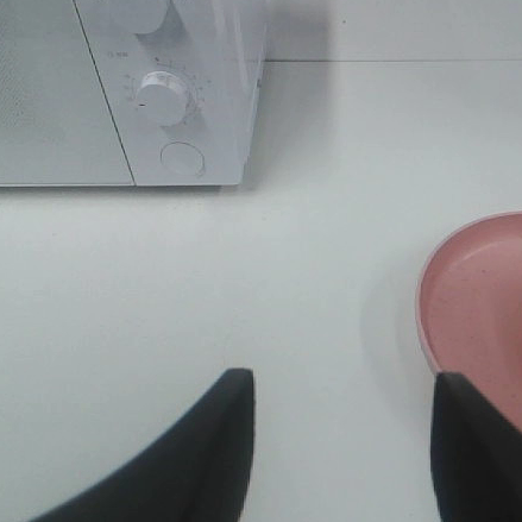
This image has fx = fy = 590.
Does the end effector need a leftward or rightward shift to align with the pink plate near 478,306? Reply in plain English.
The answer is right.
How much approach distance remains between the fingertips and the pink plate near 478,306? Reply in plain English.
About 28.7 cm, forward only.
